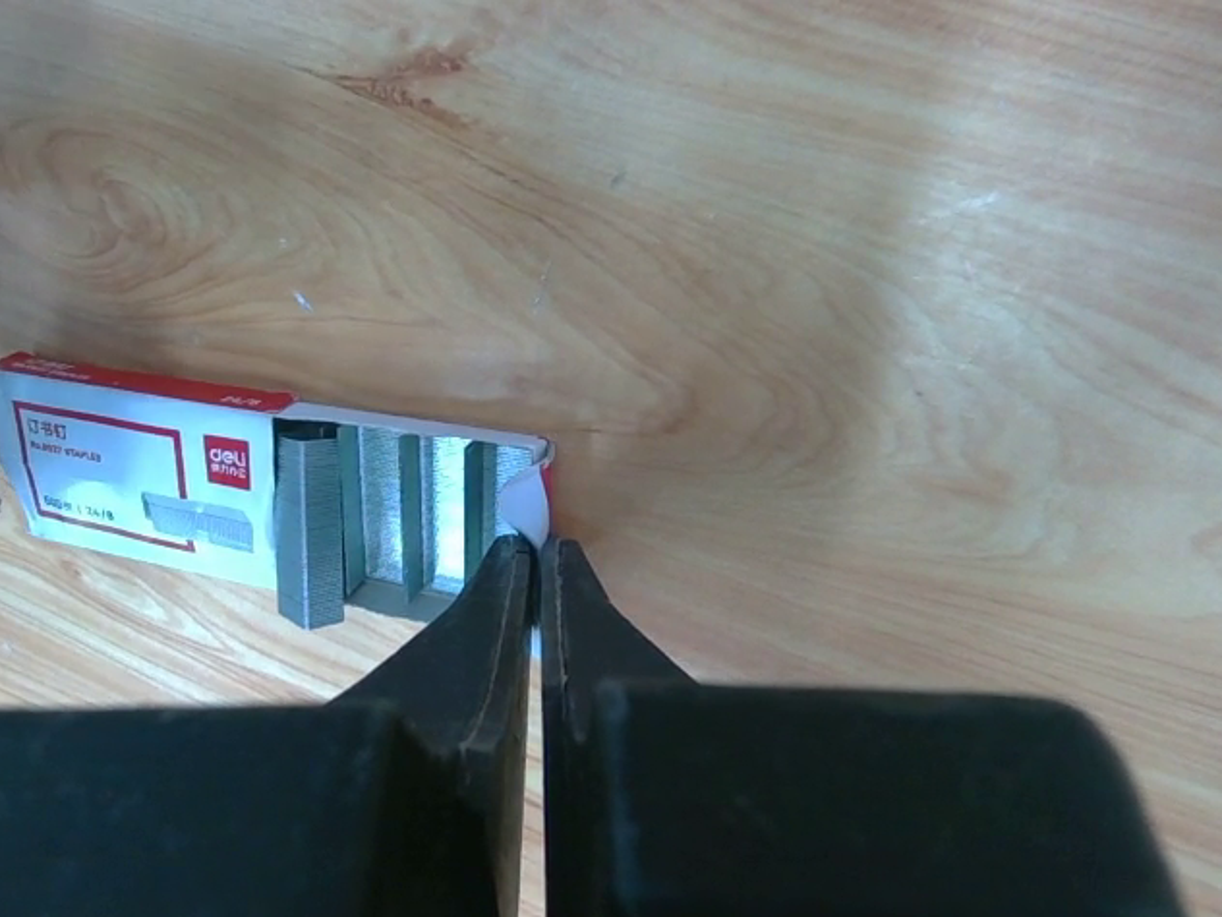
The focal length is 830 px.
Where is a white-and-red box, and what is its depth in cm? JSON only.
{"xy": [134, 453], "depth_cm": 16.3}
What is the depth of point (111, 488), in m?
0.17
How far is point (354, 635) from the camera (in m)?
0.18
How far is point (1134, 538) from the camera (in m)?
0.12
